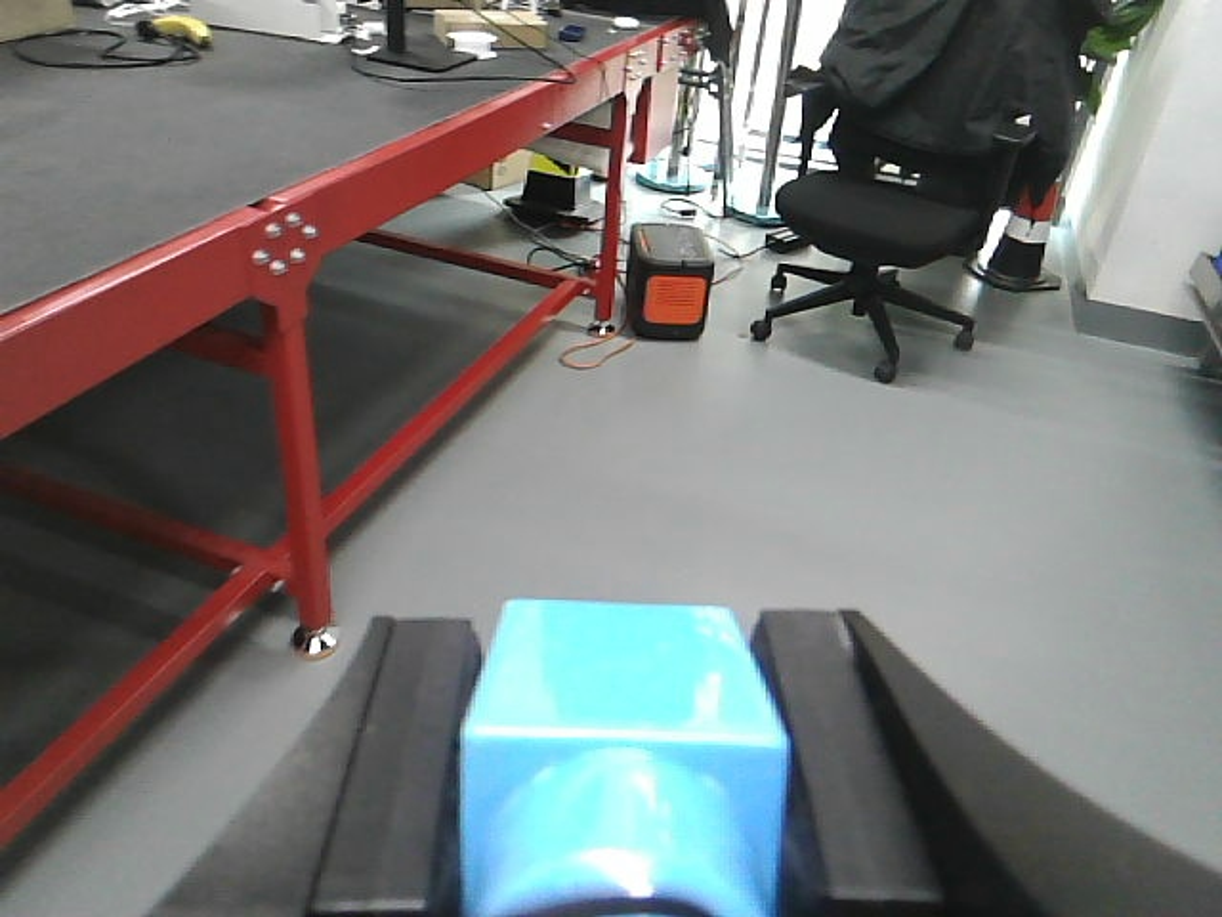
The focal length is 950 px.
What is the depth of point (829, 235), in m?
2.394
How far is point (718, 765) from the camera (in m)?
0.085
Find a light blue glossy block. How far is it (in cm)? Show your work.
Location: (625, 746)
Opposite edges: (461, 758), (787, 758)
Size in the image = 787 - 461 = 326 px
Real size ≈ 2.9 cm
Depth = focal length × real size / size in the image = 950 × 2.9 / 326 = 8.5 cm
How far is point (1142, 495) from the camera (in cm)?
214.2
